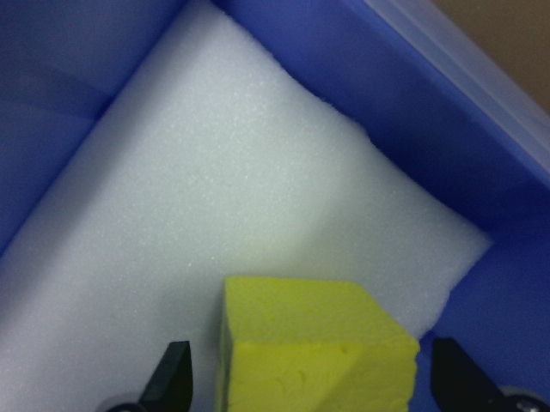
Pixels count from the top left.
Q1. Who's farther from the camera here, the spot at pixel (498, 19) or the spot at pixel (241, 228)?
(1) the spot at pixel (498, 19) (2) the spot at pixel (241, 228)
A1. (1) the spot at pixel (498, 19)

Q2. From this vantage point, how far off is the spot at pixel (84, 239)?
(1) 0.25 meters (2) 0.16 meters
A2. (2) 0.16 meters

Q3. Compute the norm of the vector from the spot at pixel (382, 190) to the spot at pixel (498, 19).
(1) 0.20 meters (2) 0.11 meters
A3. (2) 0.11 meters

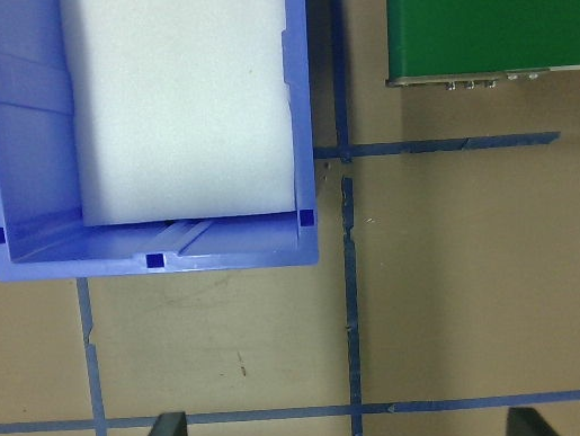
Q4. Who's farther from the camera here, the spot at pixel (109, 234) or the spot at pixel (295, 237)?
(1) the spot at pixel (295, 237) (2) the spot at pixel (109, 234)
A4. (2) the spot at pixel (109, 234)

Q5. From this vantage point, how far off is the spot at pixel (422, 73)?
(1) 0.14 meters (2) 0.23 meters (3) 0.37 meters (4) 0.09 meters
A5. (3) 0.37 meters

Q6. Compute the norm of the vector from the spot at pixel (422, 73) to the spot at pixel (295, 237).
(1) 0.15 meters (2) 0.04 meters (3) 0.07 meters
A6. (1) 0.15 meters

